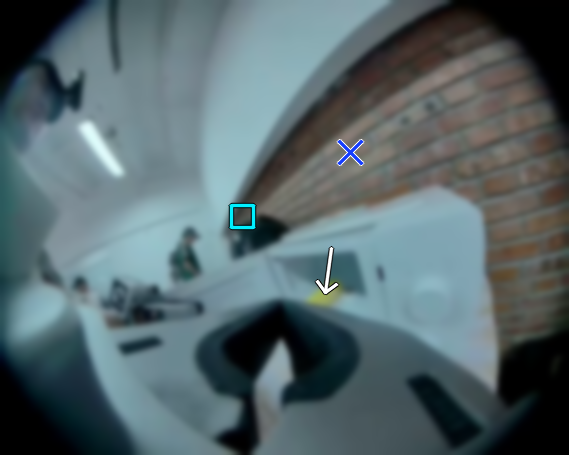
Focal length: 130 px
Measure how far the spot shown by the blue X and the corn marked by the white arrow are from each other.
~17.9 in
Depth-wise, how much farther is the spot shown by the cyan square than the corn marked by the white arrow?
~43.8 in
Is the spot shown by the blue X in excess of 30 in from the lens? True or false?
false
